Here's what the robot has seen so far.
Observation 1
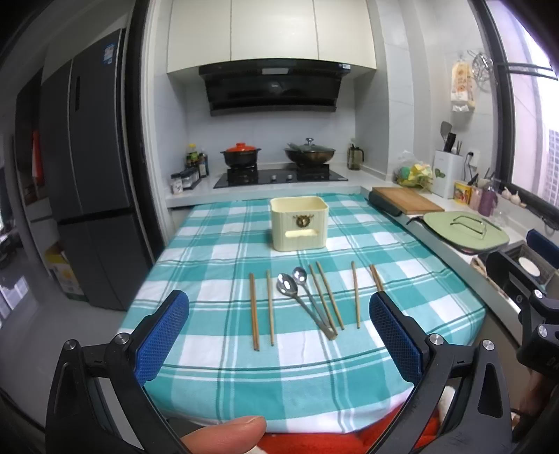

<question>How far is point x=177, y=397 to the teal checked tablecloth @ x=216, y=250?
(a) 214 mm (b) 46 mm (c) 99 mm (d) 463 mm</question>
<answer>(d) 463 mm</answer>
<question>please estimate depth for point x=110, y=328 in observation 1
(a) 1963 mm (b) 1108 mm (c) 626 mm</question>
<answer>(b) 1108 mm</answer>
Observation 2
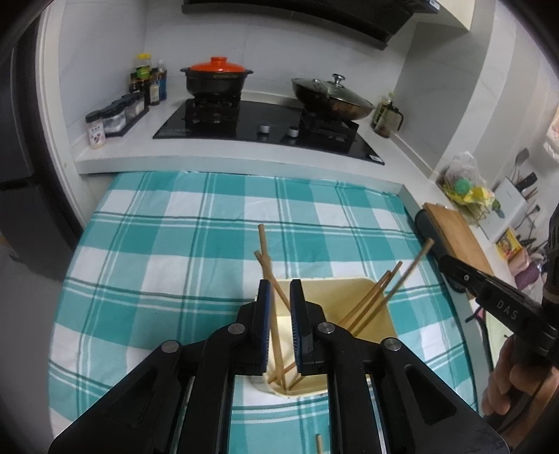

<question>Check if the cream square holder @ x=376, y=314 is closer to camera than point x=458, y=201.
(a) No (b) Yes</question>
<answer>(b) Yes</answer>
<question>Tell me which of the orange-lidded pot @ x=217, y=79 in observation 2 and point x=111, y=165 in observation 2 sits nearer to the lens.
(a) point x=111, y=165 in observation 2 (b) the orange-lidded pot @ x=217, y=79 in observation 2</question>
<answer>(a) point x=111, y=165 in observation 2</answer>
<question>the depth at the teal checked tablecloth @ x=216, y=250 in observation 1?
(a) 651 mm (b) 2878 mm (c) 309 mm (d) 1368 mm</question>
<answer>(a) 651 mm</answer>
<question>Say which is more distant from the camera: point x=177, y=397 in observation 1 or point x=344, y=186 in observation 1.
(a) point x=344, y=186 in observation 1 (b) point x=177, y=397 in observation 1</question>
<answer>(a) point x=344, y=186 in observation 1</answer>
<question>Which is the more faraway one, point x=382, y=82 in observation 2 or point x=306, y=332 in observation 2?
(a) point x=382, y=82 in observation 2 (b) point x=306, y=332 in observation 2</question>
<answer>(a) point x=382, y=82 in observation 2</answer>
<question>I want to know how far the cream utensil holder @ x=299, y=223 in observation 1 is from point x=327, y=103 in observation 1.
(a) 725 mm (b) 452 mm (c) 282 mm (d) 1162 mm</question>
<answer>(d) 1162 mm</answer>
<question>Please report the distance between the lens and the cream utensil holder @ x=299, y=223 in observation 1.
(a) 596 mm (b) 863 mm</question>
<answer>(a) 596 mm</answer>
